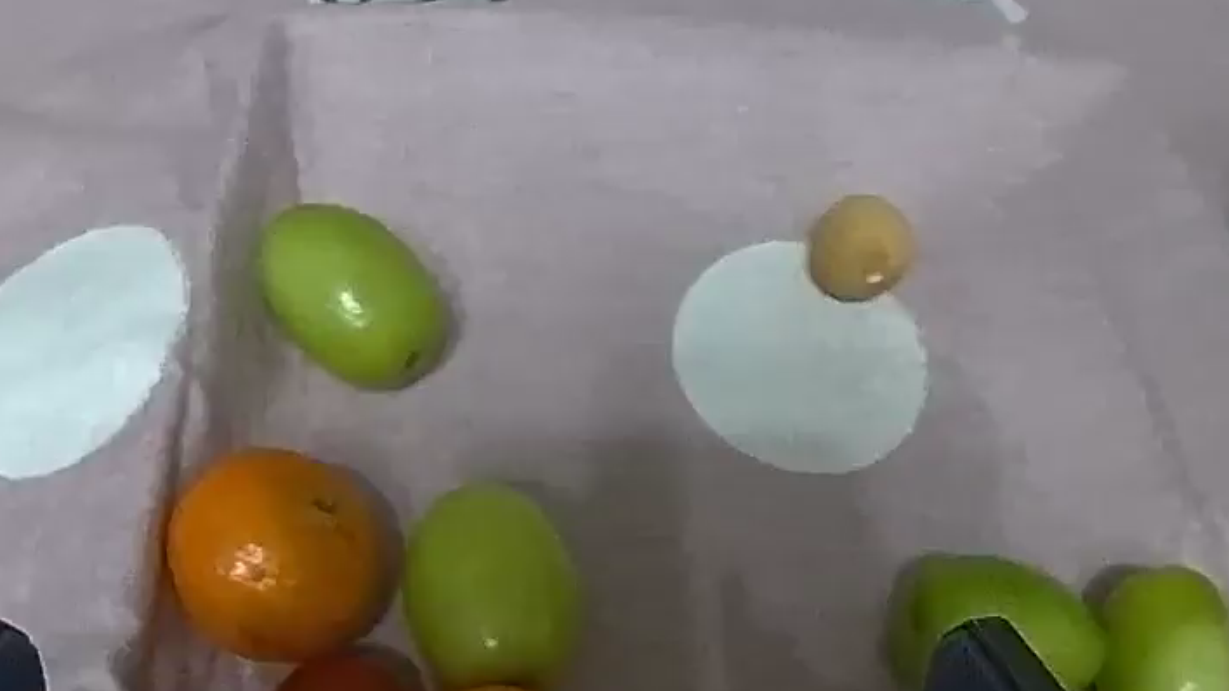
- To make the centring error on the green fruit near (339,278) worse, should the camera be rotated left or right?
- Right
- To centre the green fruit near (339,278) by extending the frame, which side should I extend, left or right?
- Left
